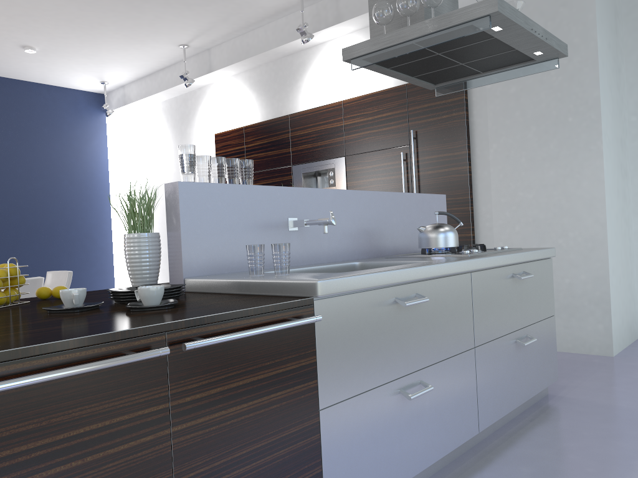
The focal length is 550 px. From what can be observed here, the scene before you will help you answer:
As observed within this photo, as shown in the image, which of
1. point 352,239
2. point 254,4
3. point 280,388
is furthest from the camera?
point 254,4

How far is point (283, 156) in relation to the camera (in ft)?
21.4

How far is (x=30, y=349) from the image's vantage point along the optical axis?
3.66 feet

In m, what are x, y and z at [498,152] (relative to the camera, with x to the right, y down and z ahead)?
(1.58, -0.76, 4.85)

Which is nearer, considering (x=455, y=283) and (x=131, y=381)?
(x=131, y=381)

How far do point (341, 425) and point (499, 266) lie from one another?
1.41m

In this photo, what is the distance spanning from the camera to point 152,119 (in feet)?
27.6

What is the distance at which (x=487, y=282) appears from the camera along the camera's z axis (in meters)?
2.71

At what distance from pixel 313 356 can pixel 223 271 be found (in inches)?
30.7

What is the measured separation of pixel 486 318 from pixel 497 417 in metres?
0.51

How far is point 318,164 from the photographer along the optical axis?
6162 mm

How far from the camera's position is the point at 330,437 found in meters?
1.80

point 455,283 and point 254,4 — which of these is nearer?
point 455,283

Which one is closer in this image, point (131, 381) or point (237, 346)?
point (131, 381)

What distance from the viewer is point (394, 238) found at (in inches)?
133

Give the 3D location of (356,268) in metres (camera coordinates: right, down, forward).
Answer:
(0.20, 0.15, 2.89)

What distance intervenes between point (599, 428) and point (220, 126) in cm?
587

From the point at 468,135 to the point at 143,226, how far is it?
350 cm

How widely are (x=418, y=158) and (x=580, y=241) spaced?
64.7 inches

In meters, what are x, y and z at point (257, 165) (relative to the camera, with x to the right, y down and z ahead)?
(-0.76, -0.91, 6.82)

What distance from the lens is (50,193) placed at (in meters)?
8.09

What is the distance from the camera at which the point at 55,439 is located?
1.15 metres

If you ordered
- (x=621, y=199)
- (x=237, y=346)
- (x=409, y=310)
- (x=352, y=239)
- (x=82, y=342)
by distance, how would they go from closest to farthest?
(x=82, y=342), (x=237, y=346), (x=409, y=310), (x=352, y=239), (x=621, y=199)
